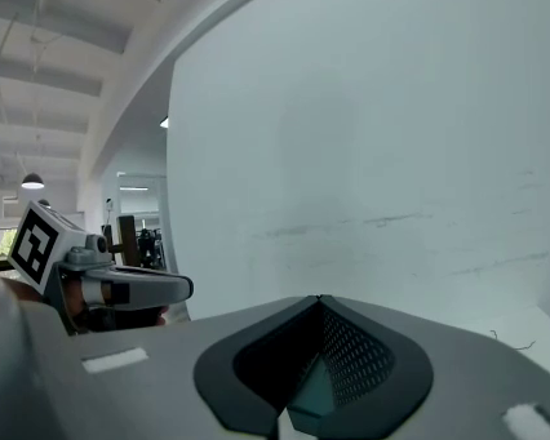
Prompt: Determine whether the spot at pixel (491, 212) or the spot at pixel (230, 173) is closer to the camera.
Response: That's the spot at pixel (491, 212).

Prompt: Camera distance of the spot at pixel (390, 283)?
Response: I'd say 0.416 metres.

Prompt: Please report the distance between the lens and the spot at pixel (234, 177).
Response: I'd estimate 0.674 metres.

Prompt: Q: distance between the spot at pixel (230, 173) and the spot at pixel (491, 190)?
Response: About 0.758 metres apart.

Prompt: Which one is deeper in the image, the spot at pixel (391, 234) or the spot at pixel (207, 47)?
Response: The spot at pixel (207, 47), by depth.

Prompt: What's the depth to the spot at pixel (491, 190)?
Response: 0.256 metres from the camera.

